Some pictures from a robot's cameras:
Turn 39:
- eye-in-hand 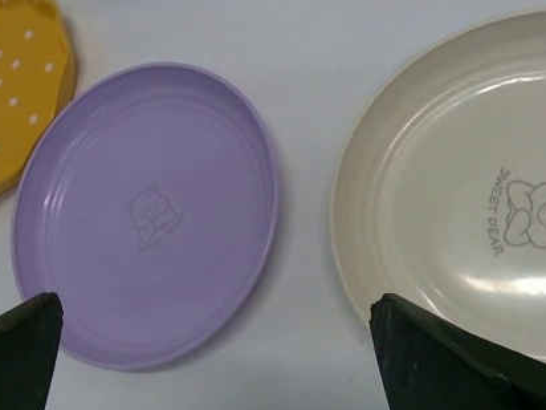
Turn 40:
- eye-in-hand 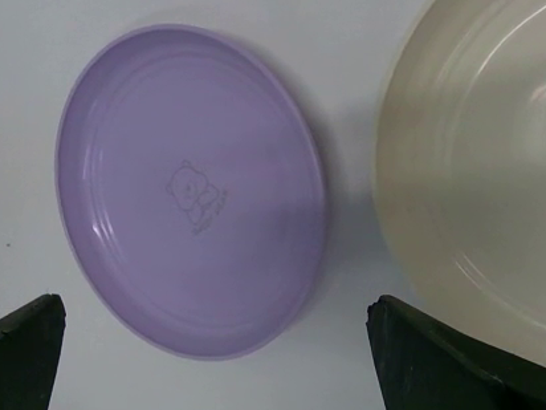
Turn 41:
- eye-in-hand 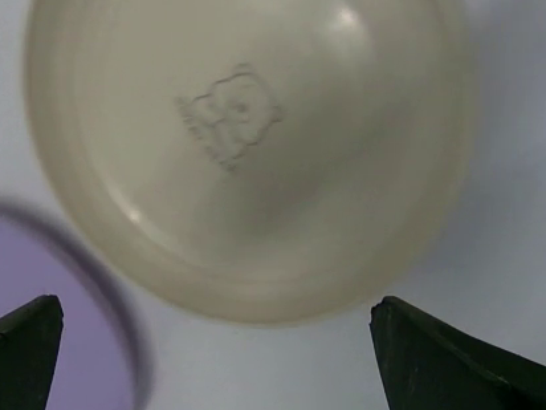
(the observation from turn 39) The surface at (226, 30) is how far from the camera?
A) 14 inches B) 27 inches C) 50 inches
A
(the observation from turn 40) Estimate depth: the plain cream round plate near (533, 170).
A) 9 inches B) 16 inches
A
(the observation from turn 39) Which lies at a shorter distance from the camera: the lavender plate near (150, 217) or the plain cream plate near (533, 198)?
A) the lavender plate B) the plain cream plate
B
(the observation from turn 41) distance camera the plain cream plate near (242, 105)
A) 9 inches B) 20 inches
A
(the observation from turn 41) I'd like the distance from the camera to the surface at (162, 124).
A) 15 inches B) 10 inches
B
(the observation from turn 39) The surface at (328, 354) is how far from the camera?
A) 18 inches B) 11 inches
B
